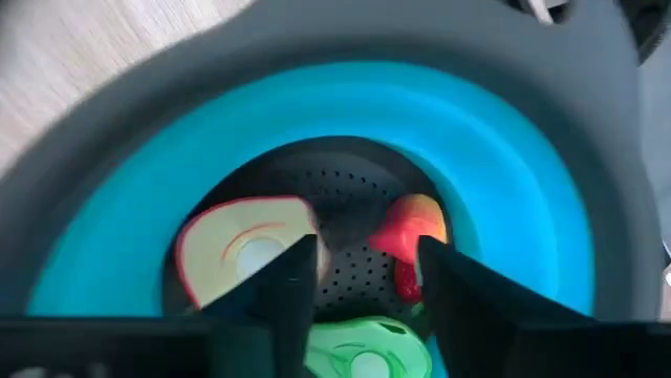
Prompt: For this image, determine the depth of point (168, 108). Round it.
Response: 3 in

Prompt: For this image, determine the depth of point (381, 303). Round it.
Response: 7 in

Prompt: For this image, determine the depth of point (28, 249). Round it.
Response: 3 in

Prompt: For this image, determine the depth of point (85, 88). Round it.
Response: 5 in

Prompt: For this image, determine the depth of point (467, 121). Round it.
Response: 4 in

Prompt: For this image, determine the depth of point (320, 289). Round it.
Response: 7 in

